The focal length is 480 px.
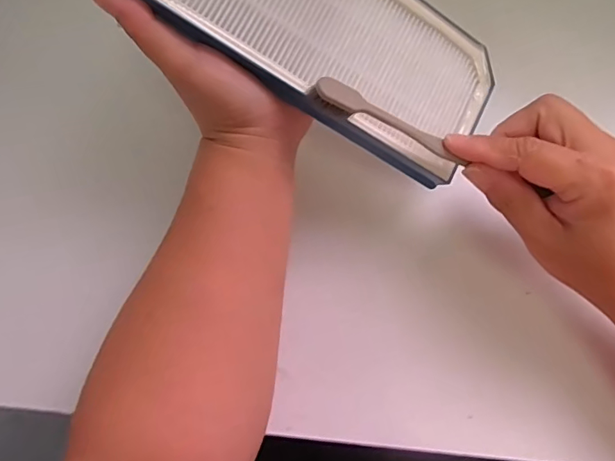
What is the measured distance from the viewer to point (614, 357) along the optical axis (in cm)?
30.2

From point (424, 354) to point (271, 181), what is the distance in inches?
5.73

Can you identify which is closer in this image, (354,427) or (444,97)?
(444,97)

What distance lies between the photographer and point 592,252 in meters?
0.230

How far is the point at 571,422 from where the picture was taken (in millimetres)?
298

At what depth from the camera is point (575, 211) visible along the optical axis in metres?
0.225

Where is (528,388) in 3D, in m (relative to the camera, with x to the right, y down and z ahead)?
(0.134, 0.094, 0.302)

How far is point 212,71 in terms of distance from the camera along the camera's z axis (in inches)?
8.94

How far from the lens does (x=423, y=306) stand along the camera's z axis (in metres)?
0.310

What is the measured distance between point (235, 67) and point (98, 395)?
166 mm

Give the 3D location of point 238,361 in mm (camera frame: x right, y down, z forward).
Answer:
(-33, 63, 246)

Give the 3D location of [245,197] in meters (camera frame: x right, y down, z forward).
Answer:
(-0.032, -0.018, 0.248)

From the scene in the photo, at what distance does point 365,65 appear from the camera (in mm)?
249

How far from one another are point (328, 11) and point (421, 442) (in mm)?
248

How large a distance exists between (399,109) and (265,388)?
0.166m

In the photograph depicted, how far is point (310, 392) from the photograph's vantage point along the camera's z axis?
29.9 cm

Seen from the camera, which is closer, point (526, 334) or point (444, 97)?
point (444, 97)

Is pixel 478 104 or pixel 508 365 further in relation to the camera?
pixel 508 365

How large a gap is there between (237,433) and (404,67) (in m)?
0.208

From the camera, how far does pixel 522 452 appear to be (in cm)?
29.3

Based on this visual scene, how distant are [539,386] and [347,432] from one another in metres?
0.120
